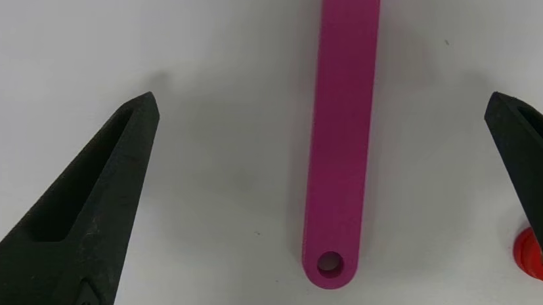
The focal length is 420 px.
The straight-line distance between the surface at <530, 39> and the magenta strip at pixel <343, 88> is 69 mm.
The depth of the magenta strip at pixel <343, 88> is 129 mm.
Measured from the camera, the surface at <297, 105> is 142 mm away.
